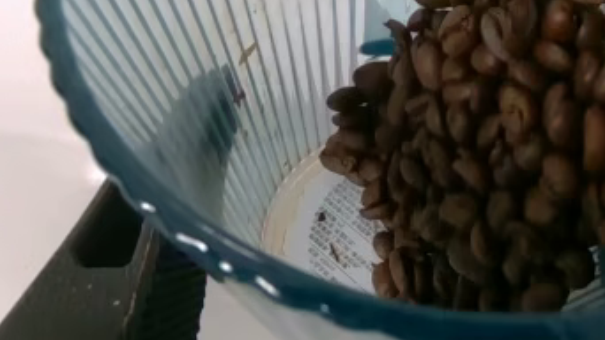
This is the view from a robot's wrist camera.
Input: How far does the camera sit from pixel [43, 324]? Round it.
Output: approximately 7 cm
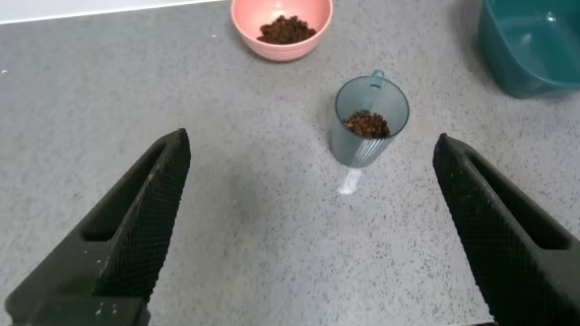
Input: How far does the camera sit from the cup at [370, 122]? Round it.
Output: approximately 44 cm
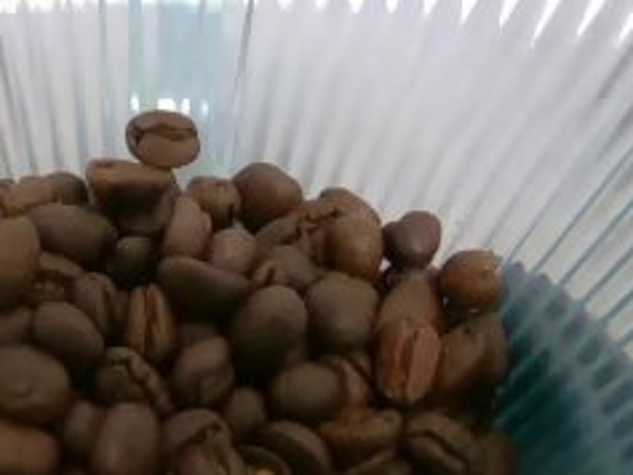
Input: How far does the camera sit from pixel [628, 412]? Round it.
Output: approximately 10 cm
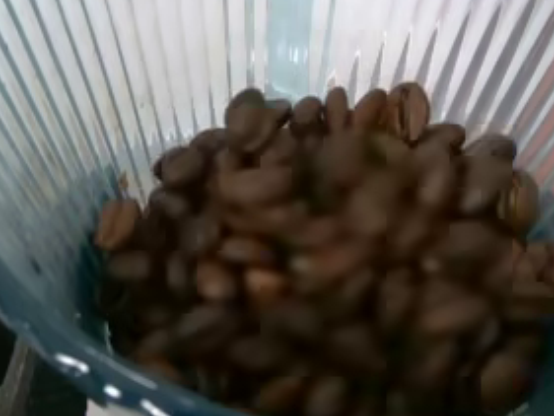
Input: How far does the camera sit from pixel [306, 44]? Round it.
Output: approximately 14 cm
